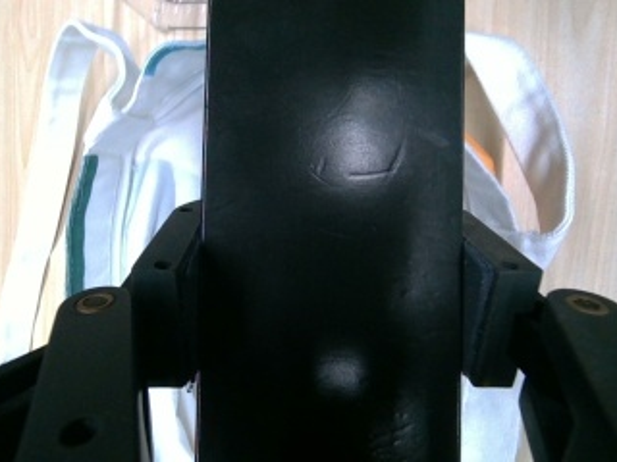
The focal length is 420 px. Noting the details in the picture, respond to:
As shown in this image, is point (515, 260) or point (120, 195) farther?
point (120, 195)

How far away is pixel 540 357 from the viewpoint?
0.235 feet

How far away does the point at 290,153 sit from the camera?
8.1cm

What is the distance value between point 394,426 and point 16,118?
1.163 feet

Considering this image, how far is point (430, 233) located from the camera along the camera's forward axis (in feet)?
0.269

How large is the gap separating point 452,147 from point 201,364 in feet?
0.214

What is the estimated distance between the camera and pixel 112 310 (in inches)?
2.71

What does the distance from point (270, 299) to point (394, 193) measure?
0.032 metres

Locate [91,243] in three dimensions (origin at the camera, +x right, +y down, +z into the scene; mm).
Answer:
(-110, 6, 208)

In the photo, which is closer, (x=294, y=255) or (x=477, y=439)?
(x=294, y=255)

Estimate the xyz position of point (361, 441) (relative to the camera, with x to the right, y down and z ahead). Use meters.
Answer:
(0.010, 0.041, 0.082)

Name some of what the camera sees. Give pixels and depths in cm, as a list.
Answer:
- flat black slab [332, 193]: 8.2 cm

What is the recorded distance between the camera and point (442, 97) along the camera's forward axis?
8.1 cm

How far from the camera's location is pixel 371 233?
8.2 cm

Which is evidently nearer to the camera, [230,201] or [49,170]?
[230,201]

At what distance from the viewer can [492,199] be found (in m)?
0.177

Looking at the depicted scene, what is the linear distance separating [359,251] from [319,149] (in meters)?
0.021

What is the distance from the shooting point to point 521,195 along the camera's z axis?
0.229 meters
